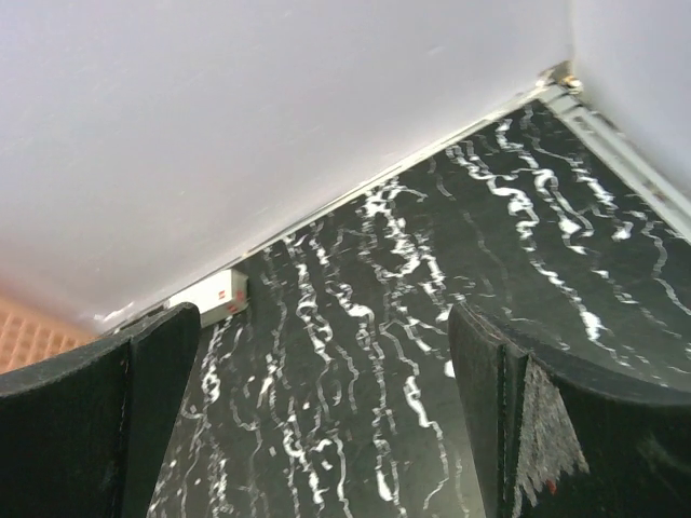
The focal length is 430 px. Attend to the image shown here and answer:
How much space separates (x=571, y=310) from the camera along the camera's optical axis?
1.303 ft

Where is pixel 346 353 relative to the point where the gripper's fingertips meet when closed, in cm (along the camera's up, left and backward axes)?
(-8.6, -0.8, -33.2)

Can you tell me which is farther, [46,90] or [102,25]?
[46,90]

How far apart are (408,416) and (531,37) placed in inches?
18.69

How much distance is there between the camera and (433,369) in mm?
427

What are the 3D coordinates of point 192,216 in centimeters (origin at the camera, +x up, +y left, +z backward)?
(6.7, 22.1, -60.9)

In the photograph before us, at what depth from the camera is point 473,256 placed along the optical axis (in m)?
0.474

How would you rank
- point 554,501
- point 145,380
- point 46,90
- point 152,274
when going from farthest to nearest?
point 152,274 > point 46,90 > point 145,380 > point 554,501

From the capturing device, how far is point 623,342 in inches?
14.35

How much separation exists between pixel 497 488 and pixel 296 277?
0.483 meters

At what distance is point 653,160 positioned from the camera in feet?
1.451

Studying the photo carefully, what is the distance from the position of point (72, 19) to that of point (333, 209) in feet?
1.174

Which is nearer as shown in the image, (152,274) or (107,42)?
(107,42)

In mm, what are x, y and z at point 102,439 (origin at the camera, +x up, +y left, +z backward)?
(-36, 50, -86)

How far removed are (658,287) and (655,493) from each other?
394 millimetres

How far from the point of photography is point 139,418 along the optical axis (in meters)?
0.103

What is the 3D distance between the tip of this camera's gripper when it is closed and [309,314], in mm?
389

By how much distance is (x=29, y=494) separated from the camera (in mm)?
67

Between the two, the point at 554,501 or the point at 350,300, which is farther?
the point at 350,300

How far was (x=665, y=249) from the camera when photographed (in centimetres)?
38.8

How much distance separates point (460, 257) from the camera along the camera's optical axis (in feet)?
1.574

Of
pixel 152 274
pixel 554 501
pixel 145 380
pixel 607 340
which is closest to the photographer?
pixel 554 501

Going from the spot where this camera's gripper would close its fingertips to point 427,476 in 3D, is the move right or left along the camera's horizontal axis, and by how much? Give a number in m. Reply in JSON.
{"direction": "right", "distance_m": 0.081}

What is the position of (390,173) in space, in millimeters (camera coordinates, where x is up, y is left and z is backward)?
(126, -62, -598)

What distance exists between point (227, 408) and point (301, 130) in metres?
0.361

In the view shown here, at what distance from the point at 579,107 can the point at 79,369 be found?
1.945 feet

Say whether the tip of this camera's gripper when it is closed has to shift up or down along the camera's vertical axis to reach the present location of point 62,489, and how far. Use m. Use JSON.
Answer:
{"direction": "down", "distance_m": 0.023}
